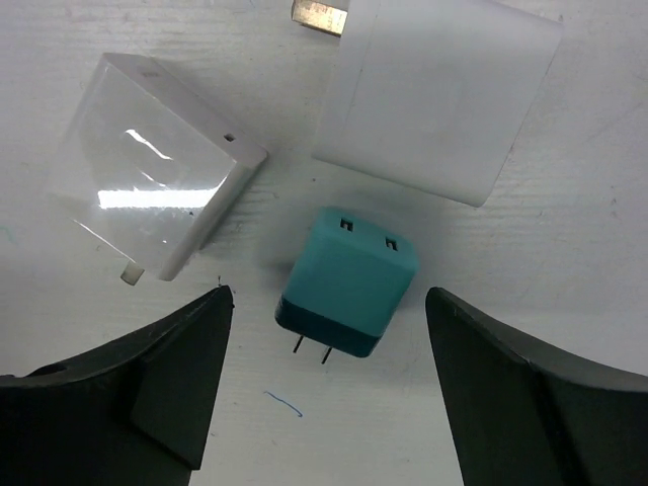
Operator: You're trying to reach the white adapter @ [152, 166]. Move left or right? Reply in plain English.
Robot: I'd say left.
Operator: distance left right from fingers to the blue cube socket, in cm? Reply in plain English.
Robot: Probably 0.9 centimetres to the right.
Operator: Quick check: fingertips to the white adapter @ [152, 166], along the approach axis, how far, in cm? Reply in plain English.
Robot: 1.7 centimetres ahead.
